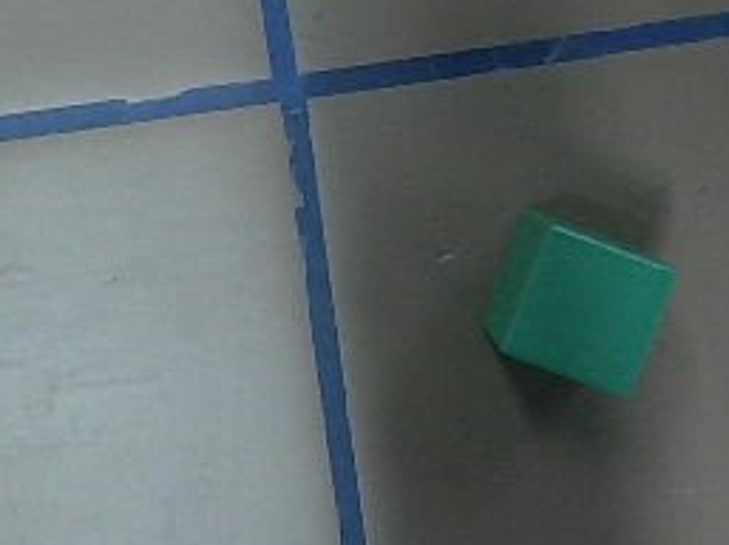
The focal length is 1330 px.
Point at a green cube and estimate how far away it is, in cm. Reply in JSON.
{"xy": [574, 313], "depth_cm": 46.4}
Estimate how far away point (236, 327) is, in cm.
52.1
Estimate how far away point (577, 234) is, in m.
0.46
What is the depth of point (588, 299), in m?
0.46
